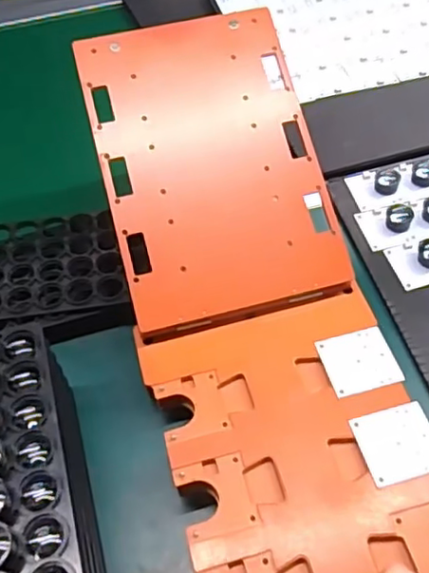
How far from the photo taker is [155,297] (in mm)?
421

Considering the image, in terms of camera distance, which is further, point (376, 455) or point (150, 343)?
point (150, 343)

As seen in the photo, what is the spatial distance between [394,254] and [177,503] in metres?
0.262

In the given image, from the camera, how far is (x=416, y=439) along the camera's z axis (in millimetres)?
375

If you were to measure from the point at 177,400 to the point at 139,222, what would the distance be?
0.128 m

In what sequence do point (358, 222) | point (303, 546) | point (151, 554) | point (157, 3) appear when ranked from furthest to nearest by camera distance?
1. point (157, 3)
2. point (358, 222)
3. point (151, 554)
4. point (303, 546)

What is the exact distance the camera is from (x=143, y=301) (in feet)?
1.378

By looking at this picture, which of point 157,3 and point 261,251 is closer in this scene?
point 261,251

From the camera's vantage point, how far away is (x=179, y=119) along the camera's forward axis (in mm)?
450

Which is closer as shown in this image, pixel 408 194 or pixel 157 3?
pixel 408 194

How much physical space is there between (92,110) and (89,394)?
21.2cm

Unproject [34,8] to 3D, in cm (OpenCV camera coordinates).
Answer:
(-24.7, -38.2, 80.7)

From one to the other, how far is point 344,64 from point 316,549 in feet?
1.639

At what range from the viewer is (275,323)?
43.2cm

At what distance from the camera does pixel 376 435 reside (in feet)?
1.247

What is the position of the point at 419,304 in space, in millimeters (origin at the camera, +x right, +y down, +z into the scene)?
(161, 14, 473)

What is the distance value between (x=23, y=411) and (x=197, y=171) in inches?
8.20

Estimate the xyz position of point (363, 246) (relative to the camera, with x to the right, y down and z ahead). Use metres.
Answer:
(0.126, -0.034, 0.505)

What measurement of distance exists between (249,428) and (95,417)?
11.6cm

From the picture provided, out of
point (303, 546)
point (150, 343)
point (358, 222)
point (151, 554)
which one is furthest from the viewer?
point (358, 222)

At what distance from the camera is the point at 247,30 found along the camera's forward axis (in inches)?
18.37

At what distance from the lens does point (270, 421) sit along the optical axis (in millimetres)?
393

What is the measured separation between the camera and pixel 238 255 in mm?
434
